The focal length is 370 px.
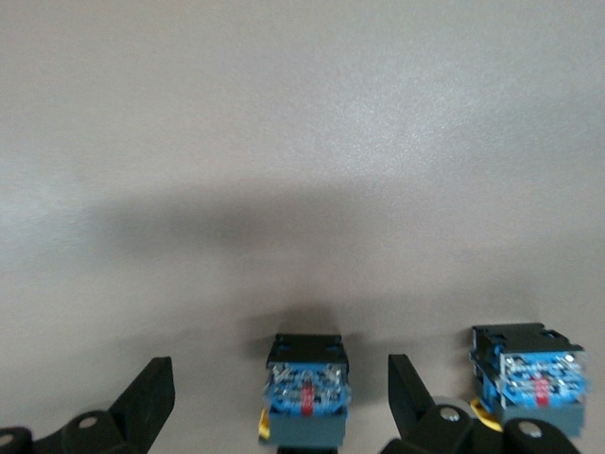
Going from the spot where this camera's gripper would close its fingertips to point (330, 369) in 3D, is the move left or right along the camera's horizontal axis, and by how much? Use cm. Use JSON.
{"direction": "right", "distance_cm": 2.1}

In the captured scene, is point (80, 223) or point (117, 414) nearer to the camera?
point (117, 414)

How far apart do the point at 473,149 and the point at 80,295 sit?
0.189 m

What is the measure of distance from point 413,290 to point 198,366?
10.7cm

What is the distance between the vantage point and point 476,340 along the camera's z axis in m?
0.164

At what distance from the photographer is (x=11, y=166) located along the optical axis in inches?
6.43

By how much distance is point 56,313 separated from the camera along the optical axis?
173 mm

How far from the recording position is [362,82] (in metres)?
0.152

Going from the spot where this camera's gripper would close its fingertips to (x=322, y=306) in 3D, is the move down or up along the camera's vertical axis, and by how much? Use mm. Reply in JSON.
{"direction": "up", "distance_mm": 24}

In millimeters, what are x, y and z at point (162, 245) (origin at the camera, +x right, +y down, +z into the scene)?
(-65, 8, 166)

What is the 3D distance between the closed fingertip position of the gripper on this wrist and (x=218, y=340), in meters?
0.032

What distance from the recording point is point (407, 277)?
16.4 centimetres

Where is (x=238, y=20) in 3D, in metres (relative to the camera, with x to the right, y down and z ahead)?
(-0.027, -0.086, 0.150)

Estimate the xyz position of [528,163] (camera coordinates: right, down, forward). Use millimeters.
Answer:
(95, -28, 154)

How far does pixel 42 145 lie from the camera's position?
16.1cm

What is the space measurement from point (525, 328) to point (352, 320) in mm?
76

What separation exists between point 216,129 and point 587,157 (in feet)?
0.518

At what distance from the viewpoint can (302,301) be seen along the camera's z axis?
0.167 metres

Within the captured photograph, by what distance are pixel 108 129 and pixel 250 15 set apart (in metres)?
0.078

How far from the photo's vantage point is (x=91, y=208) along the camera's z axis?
16.5cm

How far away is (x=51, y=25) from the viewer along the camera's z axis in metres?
0.153

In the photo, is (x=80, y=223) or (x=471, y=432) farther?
(x=80, y=223)

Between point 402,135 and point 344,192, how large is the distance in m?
0.034

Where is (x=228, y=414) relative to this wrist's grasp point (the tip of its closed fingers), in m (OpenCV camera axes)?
(-0.027, 0.031, 0.014)
